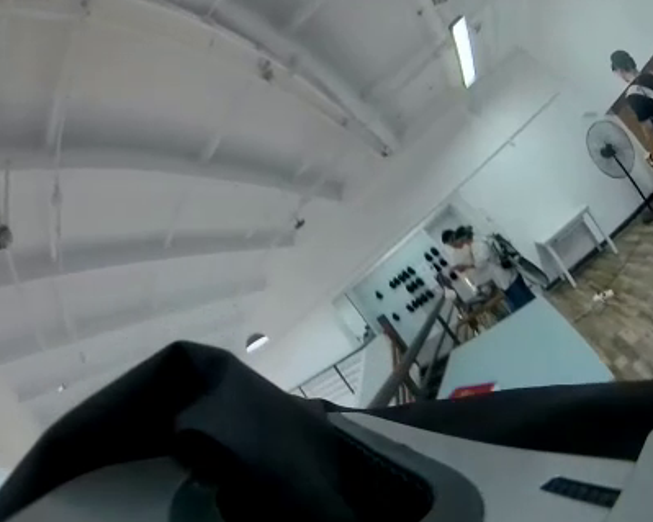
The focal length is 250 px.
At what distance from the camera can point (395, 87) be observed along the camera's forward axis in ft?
9.730

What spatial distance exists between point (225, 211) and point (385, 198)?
107.24 inches

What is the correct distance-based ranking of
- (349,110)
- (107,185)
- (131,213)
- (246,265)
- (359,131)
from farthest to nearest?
(246,265)
(359,131)
(349,110)
(131,213)
(107,185)

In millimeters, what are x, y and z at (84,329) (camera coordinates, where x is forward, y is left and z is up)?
(2567, 3471, -867)

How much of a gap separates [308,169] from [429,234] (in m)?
3.557

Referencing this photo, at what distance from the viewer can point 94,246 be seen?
213.7cm

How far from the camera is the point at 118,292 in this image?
281.8 centimetres

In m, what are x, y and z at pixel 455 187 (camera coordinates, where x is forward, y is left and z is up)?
(3.872, -2.111, 1.246)

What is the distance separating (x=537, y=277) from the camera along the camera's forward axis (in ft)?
7.490

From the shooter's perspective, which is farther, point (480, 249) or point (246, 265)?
point (246, 265)

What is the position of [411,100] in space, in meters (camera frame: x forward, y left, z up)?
(3.358, -1.251, 2.381)

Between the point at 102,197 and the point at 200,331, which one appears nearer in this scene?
the point at 102,197

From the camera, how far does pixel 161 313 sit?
3587 mm

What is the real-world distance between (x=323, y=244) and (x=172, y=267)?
283.6 centimetres

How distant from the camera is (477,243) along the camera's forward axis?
256.8 centimetres

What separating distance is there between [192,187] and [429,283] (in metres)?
5.351

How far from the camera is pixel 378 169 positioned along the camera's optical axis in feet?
14.457

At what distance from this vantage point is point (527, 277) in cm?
234.5

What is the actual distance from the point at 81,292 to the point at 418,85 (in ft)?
17.093

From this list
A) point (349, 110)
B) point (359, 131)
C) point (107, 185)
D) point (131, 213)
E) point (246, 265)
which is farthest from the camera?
point (246, 265)

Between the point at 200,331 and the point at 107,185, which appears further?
the point at 200,331

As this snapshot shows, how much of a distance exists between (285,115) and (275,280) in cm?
380.0

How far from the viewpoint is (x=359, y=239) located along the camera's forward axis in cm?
472.7
